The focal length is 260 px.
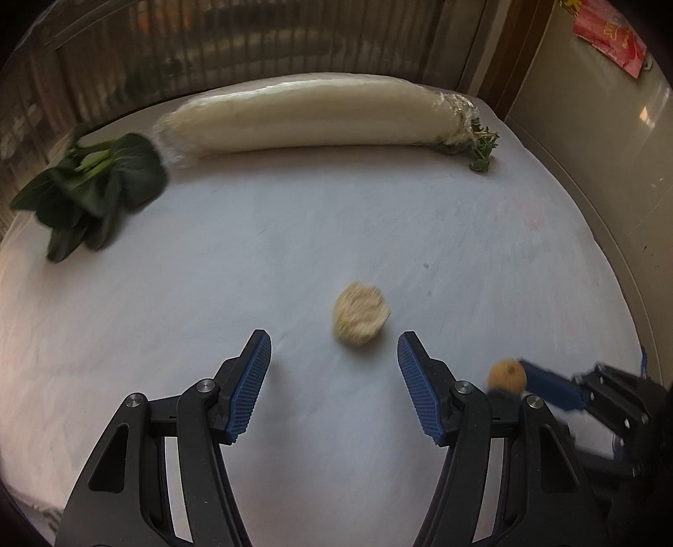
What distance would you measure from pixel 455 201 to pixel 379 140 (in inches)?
3.51

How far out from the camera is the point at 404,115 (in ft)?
0.629

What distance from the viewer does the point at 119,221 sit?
0.162 meters

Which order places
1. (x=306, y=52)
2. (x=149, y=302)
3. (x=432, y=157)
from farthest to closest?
(x=306, y=52) → (x=432, y=157) → (x=149, y=302)

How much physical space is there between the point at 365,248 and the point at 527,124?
547 millimetres

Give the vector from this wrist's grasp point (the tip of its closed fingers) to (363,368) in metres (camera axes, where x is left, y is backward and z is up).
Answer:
(-0.016, -0.003, -0.016)

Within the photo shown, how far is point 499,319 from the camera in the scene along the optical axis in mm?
154

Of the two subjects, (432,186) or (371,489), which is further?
(432,186)

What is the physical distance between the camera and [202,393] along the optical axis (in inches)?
2.77

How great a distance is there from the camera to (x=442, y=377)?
0.271 ft

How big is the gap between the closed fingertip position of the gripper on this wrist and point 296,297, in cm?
3.6

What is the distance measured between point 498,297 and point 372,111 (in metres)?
0.179

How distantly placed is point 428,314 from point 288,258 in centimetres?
9.4

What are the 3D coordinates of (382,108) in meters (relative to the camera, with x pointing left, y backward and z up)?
(-0.042, -0.184, 0.140)

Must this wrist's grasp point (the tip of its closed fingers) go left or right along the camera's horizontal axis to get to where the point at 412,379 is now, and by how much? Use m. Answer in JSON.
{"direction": "right", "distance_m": 0.032}

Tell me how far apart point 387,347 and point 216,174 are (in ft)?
0.613

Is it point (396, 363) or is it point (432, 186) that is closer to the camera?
point (396, 363)

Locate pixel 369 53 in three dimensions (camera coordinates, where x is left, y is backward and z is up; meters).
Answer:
(-0.060, -0.308, 0.364)

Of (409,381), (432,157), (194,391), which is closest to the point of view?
(194,391)

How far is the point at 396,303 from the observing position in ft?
0.503

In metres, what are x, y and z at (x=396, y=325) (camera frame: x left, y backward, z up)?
(-0.037, -0.147, -0.029)

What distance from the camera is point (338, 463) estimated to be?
0.108 meters

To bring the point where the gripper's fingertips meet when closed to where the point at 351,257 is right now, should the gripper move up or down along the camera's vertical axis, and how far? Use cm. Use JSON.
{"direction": "up", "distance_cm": 4.6}

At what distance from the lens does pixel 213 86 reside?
0.920 feet

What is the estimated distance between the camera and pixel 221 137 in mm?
176

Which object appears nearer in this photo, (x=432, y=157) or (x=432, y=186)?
(x=432, y=186)

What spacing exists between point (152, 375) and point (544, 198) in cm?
41.9
